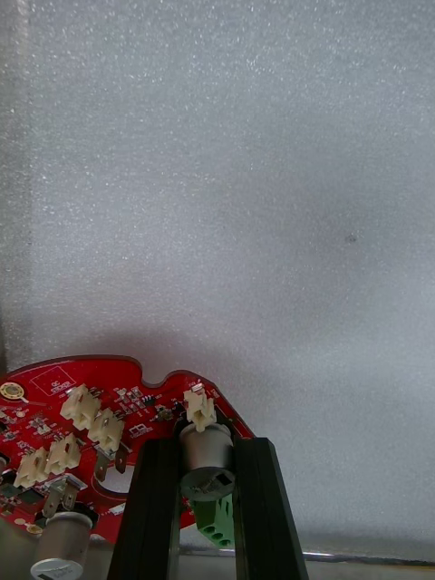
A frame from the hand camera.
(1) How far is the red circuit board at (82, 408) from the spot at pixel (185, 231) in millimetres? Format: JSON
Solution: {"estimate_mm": 58}
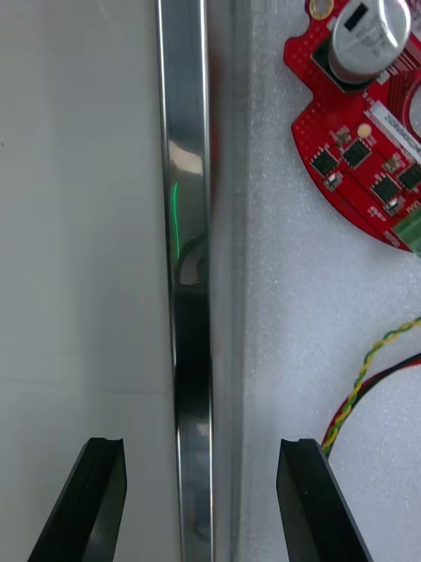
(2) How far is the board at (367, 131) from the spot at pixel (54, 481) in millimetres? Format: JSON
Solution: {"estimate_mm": 188}
